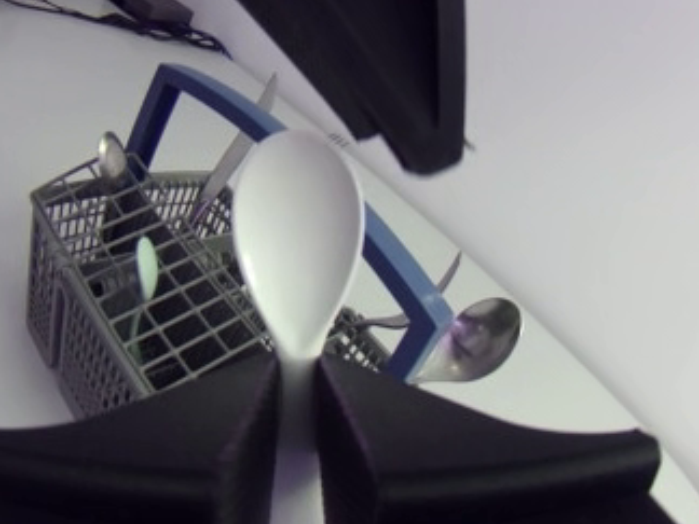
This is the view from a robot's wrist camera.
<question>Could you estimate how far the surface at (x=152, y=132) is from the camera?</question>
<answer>Around 11.0 inches</answer>
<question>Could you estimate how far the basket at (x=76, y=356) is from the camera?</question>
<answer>Around 9.6 inches</answer>
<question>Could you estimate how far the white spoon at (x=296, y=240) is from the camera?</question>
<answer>Around 3.8 inches</answer>
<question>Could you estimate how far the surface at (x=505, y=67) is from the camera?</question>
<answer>Around 26.8 inches</answer>
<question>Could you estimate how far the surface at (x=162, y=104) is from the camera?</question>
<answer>Around 10.5 inches</answer>
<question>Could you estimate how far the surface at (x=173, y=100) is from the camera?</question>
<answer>Around 10.6 inches</answer>
